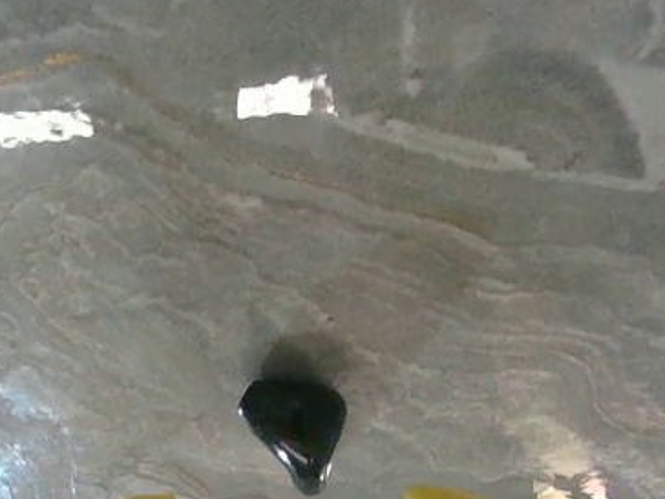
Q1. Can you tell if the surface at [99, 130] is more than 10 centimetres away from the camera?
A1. Nope.

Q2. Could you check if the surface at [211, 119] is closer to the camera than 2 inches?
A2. Nope.

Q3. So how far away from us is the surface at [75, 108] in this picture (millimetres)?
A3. 79 millimetres.

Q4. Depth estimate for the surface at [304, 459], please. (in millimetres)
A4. 109 millimetres.

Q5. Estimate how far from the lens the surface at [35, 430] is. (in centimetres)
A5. 12.2 centimetres.

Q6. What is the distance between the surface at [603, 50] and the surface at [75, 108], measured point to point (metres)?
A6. 0.058 metres.

